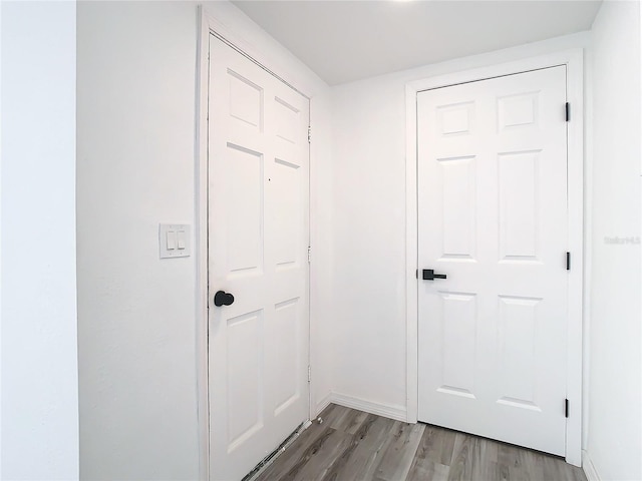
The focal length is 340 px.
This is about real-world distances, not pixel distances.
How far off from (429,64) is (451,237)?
1101 mm

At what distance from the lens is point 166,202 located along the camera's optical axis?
1251 millimetres

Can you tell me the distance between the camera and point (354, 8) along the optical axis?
1.58 metres

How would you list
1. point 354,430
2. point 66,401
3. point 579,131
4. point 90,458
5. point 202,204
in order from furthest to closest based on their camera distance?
point 354,430 > point 579,131 > point 202,204 > point 90,458 > point 66,401

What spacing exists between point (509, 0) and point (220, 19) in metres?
1.29

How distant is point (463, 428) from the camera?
2.05 metres

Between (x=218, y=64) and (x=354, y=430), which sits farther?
(x=354, y=430)

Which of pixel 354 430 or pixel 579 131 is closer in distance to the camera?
pixel 579 131

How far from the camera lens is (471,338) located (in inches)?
79.9

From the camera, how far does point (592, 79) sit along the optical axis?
1735 mm

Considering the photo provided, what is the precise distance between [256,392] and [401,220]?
1.34 metres

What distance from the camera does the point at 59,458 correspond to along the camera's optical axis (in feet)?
1.82

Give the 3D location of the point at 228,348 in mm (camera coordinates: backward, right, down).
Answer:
(-1543, -425, 494)

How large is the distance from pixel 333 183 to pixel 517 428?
1.88 meters

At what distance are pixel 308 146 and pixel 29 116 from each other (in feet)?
5.65

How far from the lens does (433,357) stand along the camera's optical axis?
2.13 m

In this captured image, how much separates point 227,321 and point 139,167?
751 millimetres

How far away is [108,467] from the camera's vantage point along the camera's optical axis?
1.08 m

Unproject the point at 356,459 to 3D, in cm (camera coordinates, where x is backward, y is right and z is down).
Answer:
(-182, 19, 119)

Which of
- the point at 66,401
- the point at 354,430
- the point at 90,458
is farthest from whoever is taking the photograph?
the point at 354,430

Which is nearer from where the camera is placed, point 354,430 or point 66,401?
point 66,401

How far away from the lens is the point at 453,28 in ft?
5.70

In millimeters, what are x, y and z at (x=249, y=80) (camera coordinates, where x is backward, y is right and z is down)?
(-1646, -350, -782)
